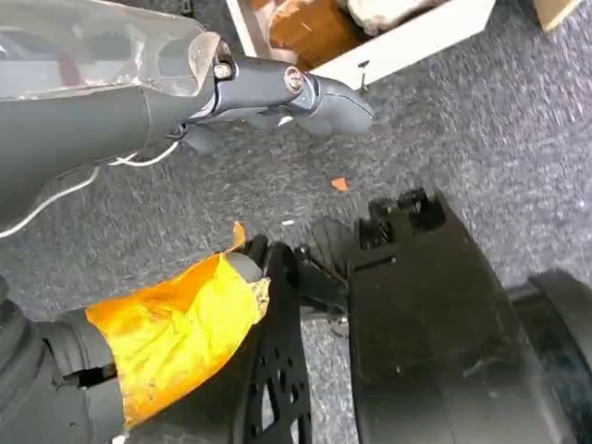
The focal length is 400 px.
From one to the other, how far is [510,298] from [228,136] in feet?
2.31

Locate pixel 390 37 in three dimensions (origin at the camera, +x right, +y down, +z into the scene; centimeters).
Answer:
(14.3, -27.9, 60.5)

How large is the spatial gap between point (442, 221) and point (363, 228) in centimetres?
7.8

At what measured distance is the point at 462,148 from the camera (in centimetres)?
73.1

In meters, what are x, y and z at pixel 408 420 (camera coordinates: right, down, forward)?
(0.058, 0.103, 0.207)

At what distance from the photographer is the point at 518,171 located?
71.1cm

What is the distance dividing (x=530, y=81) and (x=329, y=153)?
0.36m

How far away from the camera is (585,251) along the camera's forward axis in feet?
2.29

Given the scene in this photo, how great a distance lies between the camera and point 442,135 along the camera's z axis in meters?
0.74

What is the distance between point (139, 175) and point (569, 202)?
884mm

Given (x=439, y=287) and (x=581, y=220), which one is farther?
(x=581, y=220)

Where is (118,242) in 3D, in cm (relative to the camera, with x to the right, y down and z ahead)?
(-44.7, 5.2, 97.6)

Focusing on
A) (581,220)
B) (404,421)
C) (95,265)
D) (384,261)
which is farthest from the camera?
(95,265)

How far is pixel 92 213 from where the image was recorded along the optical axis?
0.99 m

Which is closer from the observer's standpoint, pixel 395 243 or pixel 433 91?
pixel 395 243

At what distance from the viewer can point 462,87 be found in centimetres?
71.9

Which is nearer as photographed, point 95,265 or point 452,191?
point 452,191

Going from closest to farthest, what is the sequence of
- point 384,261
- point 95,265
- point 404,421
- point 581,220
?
point 404,421 → point 384,261 → point 581,220 → point 95,265

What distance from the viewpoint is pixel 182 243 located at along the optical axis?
0.92 m

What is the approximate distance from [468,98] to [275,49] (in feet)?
1.21

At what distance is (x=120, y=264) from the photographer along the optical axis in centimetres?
98.1

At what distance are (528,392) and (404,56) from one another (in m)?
0.63

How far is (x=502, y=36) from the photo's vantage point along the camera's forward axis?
2.268ft
